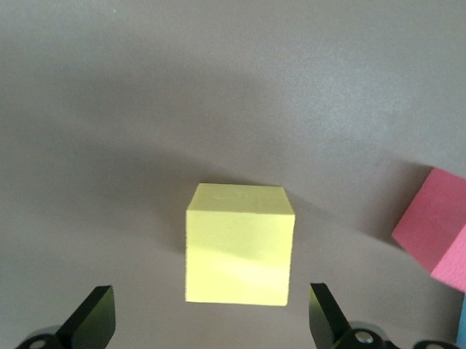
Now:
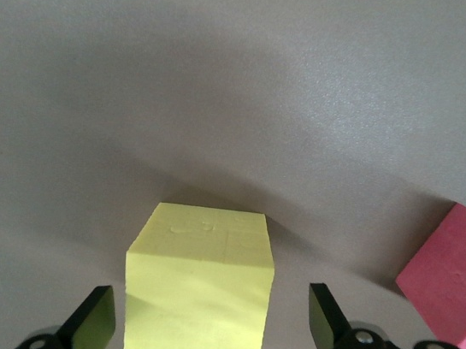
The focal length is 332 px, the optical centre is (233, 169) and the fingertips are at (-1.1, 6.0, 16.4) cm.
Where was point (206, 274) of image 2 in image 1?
[245, 222]
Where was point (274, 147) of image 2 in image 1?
[286, 133]
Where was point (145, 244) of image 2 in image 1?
[198, 205]
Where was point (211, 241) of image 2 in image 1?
[245, 203]
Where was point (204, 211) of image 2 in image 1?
[236, 187]
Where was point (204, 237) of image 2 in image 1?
[240, 201]
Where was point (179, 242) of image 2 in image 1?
[222, 204]
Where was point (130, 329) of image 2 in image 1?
[191, 268]
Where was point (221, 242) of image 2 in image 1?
[253, 203]
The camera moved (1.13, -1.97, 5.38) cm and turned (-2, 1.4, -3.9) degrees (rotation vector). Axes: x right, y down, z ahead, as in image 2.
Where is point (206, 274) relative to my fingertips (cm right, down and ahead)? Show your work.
In image 1: (245, 222)
Lens distortion: small
Without the rotation = (245, 222) rotated by (2, -1.4, 3.9) degrees = (234, 211)
Disparity in y = 211 - 274 = -63 px
Pixels from centre = 211 - 169 = 42 px
Depth = (focal length * move down - pixels from centre * move ahead) / disparity = (332 * (-1.97) - 42 * 5.38) / (-63) = (-654.04 - 225.96) / (-63) = -880 / (-63) = 14.0 cm
Right of the camera = (x - centre x) * depth / focal length = (206 - 233) * 14.0 / 332 = -1.1 cm
Down from the camera = (y - centre y) * depth / focal length = (274 - 169) * 14.0 / 332 = 4.4 cm
Offset = (right, down, depth) - fingertips = (-1.1, 4.4, 14.0) - (-1.1, 6.0, 16.4) = (0.0, -1.6, -2.4) cm
Between the fingers? maybe
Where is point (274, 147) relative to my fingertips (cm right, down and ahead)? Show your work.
In image 1: (286, 133)
Lens distortion: small
Without the rotation = (286, 133) rotated by (2, -1.4, 3.9) degrees = (281, 125)
Disparity in y = 125 - 147 = -22 px
Pixels from centre = 125 - 169 = -44 px
Depth = (focal length * move down - pixels from centre * move ahead) / disparity = (332 * (-1.97) - (-44) * 5.38) / (-22) = (-654.04 - (-236.72)) / (-22) = -417.32 / (-22) = 19.0 cm
Right of the camera = (x - centre x) * depth / focal length = (274 - 233) * 19.0 / 332 = 2.3 cm
Down from the camera = (y - centre y) * depth / focal length = (147 - 169) * 19.0 / 332 = -1.3 cm
Offset = (right, down, depth) - fingertips = (2.3, -1.3, 19.0) - (-1.1, 6.0, 16.4) = (3.4, -7.3, 2.6) cm
Between the fingers? no
